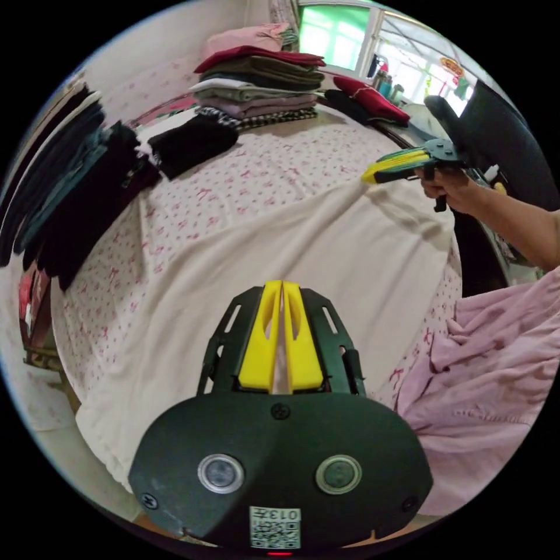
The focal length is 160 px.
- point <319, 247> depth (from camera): 25.1 centimeters.
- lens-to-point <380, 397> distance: 19.4 centimeters.
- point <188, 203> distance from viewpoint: 27.6 centimeters.
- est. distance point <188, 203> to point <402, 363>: 48.8 centimeters.
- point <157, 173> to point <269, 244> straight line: 36.8 centimeters.
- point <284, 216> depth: 27.3 centimeters.
